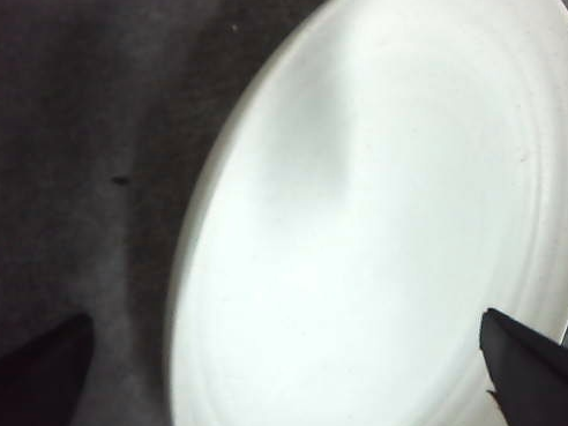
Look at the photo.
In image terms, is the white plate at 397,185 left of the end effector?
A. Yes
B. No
B

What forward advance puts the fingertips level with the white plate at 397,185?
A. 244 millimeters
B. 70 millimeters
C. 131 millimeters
B

